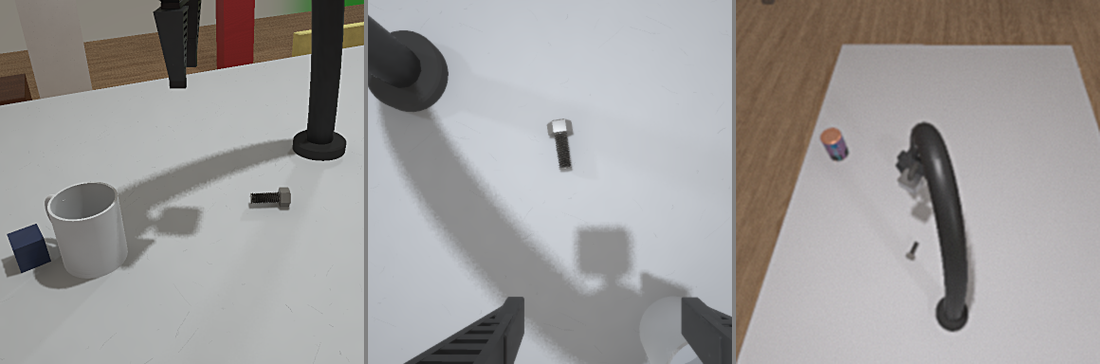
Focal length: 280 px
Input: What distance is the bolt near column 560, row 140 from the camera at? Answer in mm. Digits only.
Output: 317
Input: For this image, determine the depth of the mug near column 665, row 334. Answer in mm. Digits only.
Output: 264
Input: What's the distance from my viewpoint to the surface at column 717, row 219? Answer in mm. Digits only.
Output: 319
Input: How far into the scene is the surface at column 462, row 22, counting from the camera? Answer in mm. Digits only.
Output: 347
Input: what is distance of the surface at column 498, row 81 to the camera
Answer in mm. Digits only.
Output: 342
